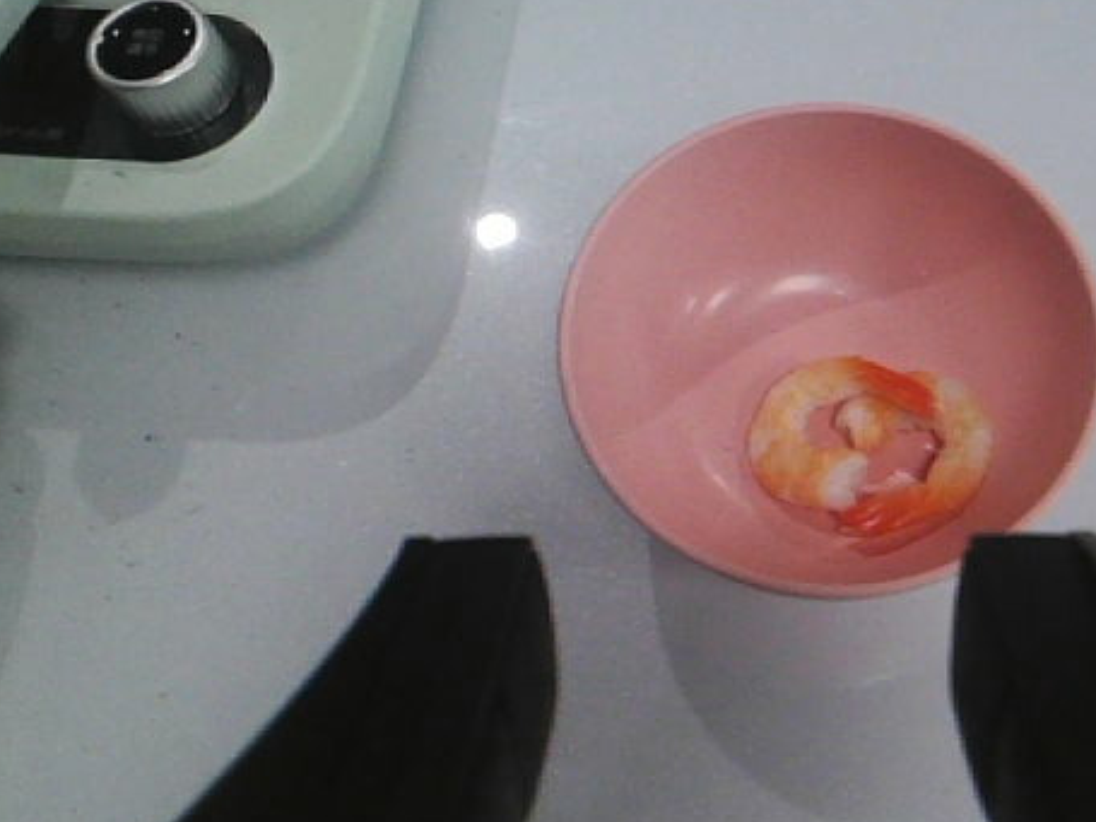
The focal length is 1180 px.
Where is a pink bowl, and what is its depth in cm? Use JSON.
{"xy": [815, 230], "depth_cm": 34.1}
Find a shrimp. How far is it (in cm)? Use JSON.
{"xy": [798, 471], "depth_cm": 32.3}
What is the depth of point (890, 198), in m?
0.33
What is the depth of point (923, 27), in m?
0.41
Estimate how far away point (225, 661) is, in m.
0.32
